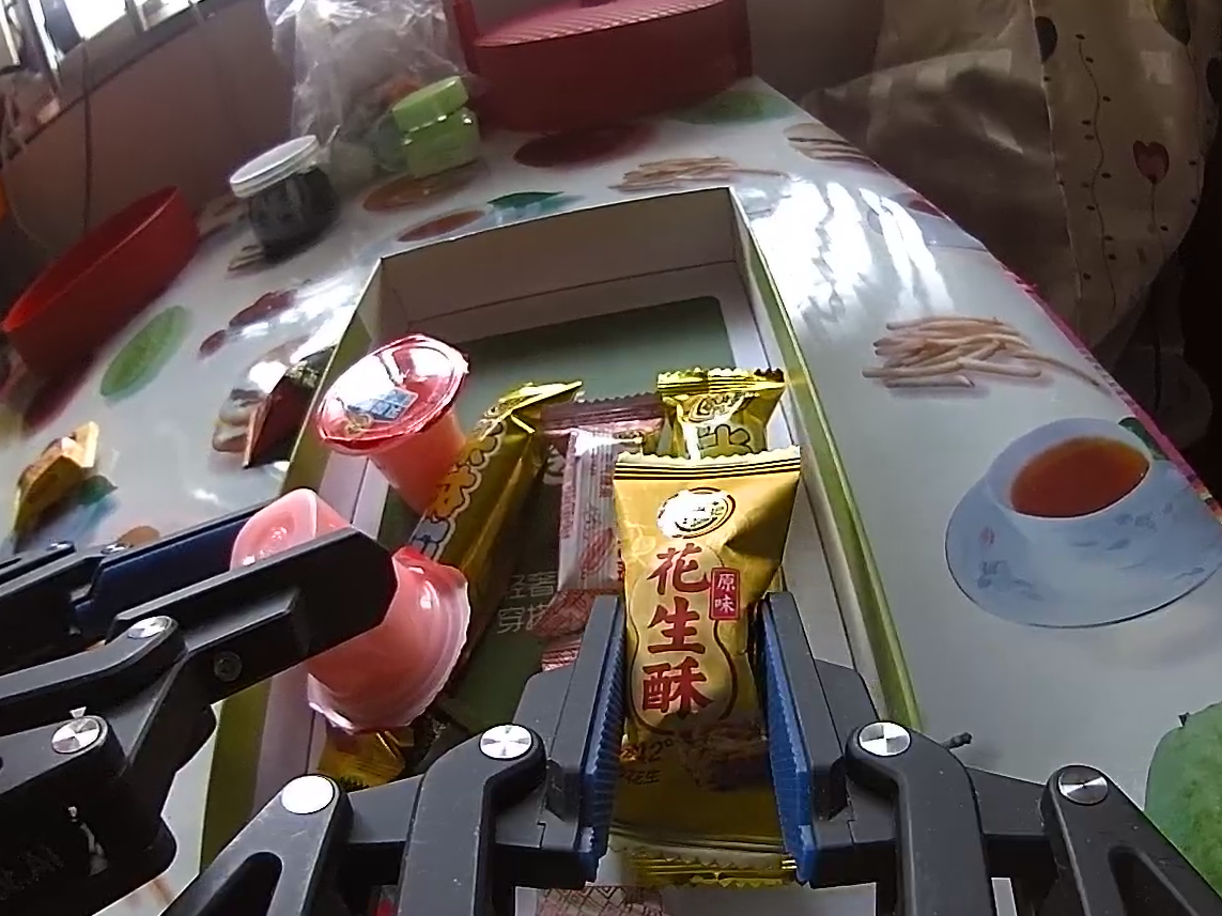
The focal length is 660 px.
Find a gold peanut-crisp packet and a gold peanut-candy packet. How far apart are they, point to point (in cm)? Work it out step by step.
Gold peanut-crisp packet: at (717, 408), depth ≈ 17.6 cm
Gold peanut-candy packet: at (467, 529), depth ≈ 15.9 cm
Offset in the image plane ≈ 7.1 cm
Depth offset = 17.6 − 15.9 = 1.7 cm
Distance = √(offset in the image plane² + depth offset²) = √(7.1² + 1.7²) = 7.3 cm
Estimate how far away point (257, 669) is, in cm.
8.1
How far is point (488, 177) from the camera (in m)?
0.39
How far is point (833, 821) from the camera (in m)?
0.07
